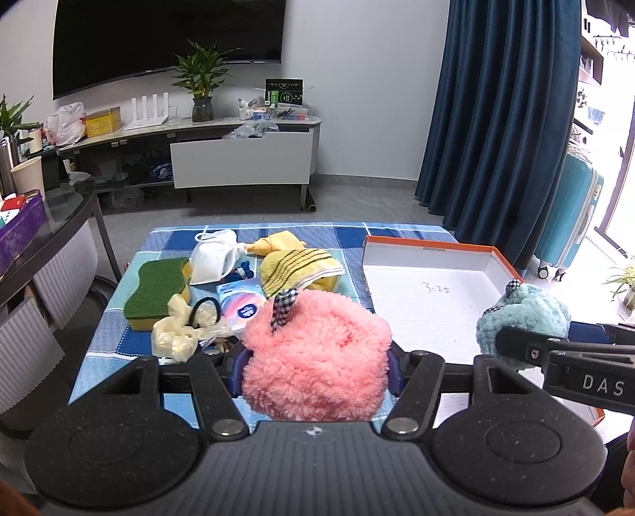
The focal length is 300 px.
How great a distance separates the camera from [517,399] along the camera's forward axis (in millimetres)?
61

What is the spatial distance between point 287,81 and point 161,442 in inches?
60.61

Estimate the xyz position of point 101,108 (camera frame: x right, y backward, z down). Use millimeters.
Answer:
(-1217, -1118, -909)

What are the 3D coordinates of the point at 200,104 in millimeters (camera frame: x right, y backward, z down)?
(-547, -1114, -758)

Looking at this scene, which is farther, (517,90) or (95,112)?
(95,112)

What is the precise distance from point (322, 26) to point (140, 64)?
94.3cm

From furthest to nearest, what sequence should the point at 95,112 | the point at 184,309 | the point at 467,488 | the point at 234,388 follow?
the point at 95,112 → the point at 184,309 → the point at 234,388 → the point at 467,488

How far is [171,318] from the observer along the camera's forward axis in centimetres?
23.2

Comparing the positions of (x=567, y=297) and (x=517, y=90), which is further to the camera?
(x=567, y=297)

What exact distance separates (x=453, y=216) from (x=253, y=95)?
116.5 cm

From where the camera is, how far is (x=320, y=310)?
0.383 ft

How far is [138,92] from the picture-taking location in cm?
112.8

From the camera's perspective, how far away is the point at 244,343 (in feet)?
0.375

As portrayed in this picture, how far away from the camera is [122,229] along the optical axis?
114.8cm

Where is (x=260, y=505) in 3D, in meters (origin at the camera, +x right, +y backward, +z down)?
(-0.010, -0.037, 0.039)

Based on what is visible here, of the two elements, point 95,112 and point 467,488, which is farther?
point 95,112

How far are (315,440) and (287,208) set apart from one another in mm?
1402

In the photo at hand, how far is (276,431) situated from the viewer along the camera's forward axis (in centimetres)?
5.8

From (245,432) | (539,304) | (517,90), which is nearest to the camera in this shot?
(245,432)

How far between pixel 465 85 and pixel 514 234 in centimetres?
76.8

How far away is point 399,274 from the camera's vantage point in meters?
0.405

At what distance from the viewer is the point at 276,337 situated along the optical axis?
0.111 m

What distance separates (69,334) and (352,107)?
162.8cm
